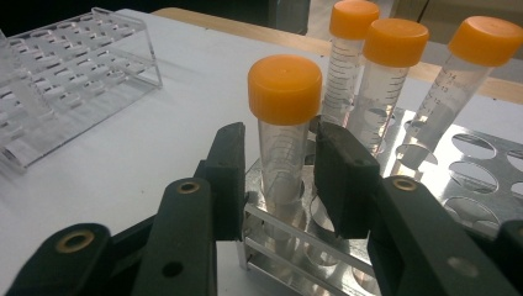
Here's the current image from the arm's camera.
Tell me whether the orange screw cap at (396, 40) is left or right of the orange-capped tube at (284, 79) in the image.
[a] left
[b] right
Answer:
[b] right
Would the robot find the orange screw cap at (396, 40) too wide for its fingers, which open to 5 cm?
[a] No
[b] Yes
Answer:
[a] No
